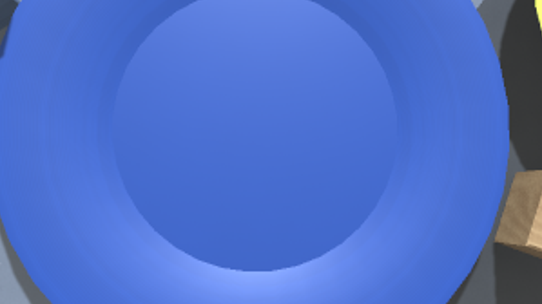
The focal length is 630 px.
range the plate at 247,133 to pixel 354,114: 4.3 cm
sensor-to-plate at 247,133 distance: 24.7 cm
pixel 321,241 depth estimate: 24.6 cm
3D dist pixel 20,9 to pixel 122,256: 9.7 cm
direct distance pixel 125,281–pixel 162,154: 4.9 cm
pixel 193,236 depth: 24.3 cm
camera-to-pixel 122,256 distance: 23.5 cm
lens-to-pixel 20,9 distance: 23.5 cm
